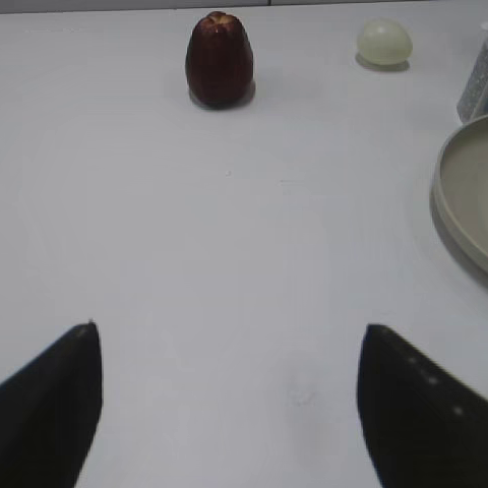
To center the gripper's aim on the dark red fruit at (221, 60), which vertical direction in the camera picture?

Up.

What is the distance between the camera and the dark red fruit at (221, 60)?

47.9 cm.

